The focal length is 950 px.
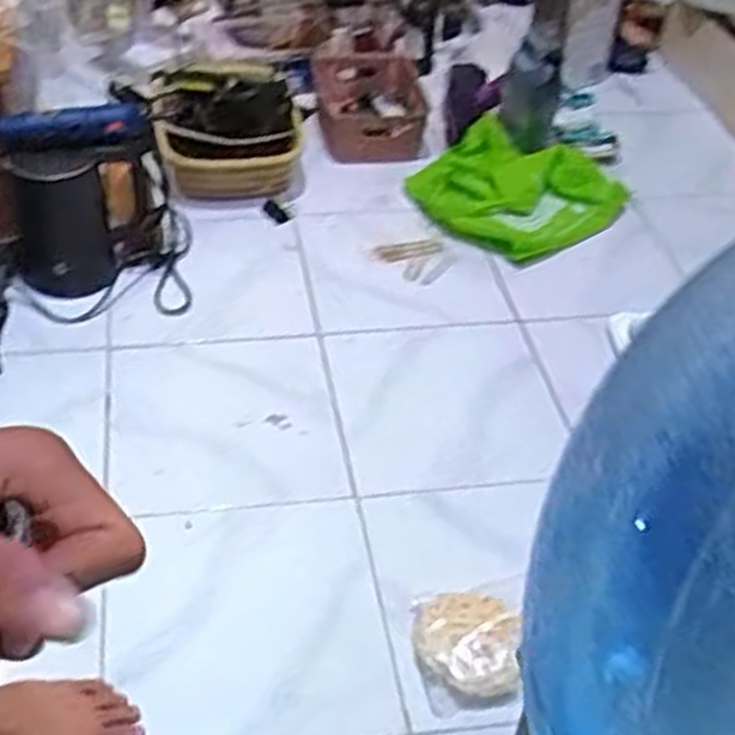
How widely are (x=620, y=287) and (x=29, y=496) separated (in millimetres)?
1302

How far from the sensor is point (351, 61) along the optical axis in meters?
1.843

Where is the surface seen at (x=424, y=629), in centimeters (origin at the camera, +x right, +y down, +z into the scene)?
(5.9, 27.4, 101.0)

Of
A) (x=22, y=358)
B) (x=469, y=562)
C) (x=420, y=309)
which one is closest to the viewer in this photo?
(x=469, y=562)

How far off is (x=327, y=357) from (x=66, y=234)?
42.5cm

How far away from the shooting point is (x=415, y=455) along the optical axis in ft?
3.949

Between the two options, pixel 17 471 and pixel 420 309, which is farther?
pixel 420 309

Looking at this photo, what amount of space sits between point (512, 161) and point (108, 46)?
0.877 m

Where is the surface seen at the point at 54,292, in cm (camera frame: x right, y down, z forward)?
(-44.9, -10.8, 134.5)

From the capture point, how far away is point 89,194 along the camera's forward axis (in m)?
1.391

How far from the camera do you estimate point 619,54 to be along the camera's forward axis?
75.44 inches

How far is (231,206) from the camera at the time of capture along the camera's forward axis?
1.539m

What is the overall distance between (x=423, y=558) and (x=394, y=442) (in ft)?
0.607

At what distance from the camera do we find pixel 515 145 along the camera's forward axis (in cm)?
168.0

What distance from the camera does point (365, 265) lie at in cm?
150.4

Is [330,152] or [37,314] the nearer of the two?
[37,314]

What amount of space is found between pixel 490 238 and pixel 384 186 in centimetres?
21.5

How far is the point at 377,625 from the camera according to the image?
1.033 meters

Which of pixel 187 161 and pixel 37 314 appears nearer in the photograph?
pixel 37 314

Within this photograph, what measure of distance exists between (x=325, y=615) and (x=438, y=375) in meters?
0.418

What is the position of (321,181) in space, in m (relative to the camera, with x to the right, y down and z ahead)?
(-0.079, -0.317, 1.614)

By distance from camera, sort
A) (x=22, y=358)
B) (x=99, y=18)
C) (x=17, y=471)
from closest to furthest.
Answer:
(x=17, y=471), (x=22, y=358), (x=99, y=18)

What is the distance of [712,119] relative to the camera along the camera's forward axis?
5.882ft
